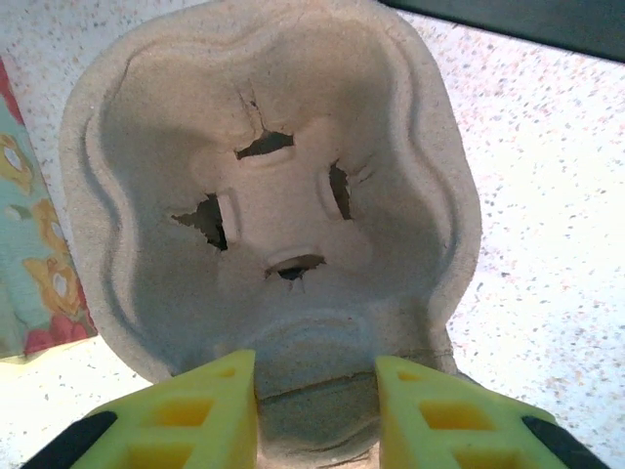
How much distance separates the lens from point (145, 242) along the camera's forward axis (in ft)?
0.327

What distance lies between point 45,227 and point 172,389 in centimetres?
19.2

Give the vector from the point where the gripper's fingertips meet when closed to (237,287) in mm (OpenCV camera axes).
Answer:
(-24, -18, 25)

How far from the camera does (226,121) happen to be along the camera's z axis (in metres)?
0.123

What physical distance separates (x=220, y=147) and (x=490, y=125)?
202mm

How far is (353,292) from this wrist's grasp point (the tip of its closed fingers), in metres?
0.024

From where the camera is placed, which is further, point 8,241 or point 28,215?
point 28,215

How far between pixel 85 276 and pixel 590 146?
30.3 cm

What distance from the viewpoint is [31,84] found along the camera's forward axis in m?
0.245

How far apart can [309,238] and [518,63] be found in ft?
0.760

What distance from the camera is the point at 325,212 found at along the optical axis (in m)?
0.133

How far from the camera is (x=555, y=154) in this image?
0.254m

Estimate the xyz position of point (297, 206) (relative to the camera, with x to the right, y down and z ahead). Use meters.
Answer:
(-0.005, -0.009, 0.133)

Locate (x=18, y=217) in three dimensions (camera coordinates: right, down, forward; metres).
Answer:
(-0.150, -0.008, 0.192)

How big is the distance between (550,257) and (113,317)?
0.824ft

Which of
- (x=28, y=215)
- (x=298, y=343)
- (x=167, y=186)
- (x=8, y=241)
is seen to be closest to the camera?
(x=298, y=343)

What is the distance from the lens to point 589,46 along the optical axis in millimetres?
264

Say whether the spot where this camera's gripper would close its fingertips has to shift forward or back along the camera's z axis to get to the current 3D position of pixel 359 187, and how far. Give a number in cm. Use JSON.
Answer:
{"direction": "forward", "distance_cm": 3.0}

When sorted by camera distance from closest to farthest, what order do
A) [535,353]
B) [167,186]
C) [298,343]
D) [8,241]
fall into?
1. [298,343]
2. [167,186]
3. [8,241]
4. [535,353]

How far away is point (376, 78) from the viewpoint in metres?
0.108

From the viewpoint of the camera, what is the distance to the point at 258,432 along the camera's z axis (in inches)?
3.32

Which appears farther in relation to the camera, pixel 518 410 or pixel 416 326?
pixel 416 326

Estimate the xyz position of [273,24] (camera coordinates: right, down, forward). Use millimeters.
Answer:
(-11, -58, 105)

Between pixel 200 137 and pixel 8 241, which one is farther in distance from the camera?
pixel 8 241

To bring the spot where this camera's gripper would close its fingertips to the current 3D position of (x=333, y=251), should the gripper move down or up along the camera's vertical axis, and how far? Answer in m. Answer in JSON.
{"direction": "up", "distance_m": 0.028}

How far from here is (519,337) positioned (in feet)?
0.765
